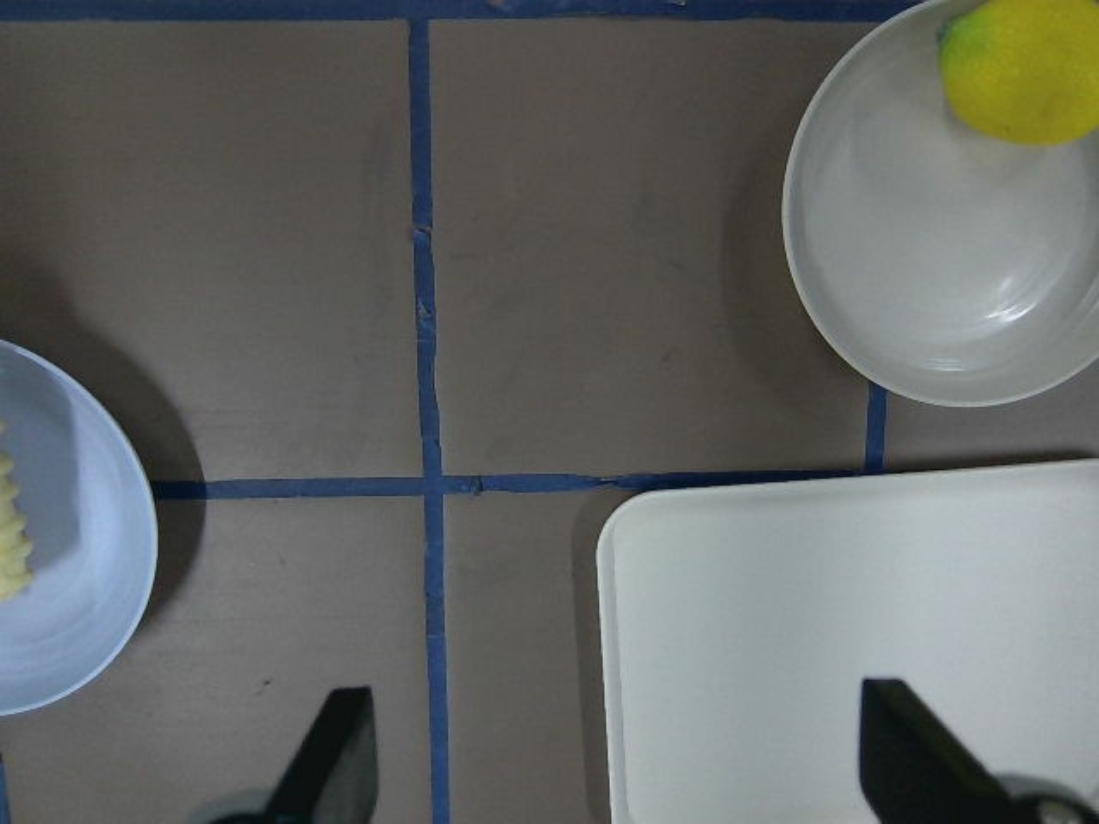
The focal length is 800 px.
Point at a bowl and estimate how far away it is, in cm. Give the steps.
Position in the image: (86, 498)
Opposite edges: (78, 383), (78, 687)
Span in the image = 687 − 383 = 304 px
Actual span ≈ 15.8 cm
Depth = focal length × actual span / span in the image = 800 × 15.8 / 304 = 41.6 cm
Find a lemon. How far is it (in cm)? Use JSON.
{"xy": [1017, 59], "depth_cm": 34.8}
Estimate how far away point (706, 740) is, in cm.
45.0
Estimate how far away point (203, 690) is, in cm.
43.9
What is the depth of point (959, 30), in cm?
36.1
